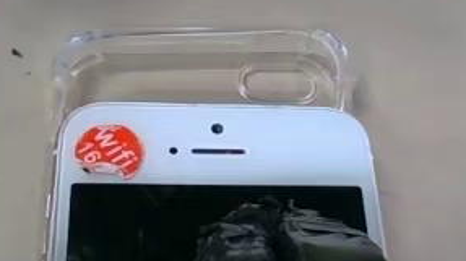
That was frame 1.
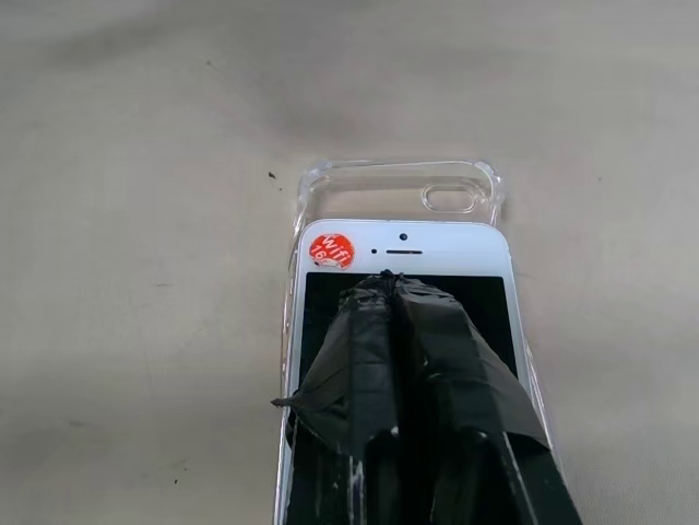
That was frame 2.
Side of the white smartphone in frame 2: right.
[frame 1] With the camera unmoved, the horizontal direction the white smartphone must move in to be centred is right.
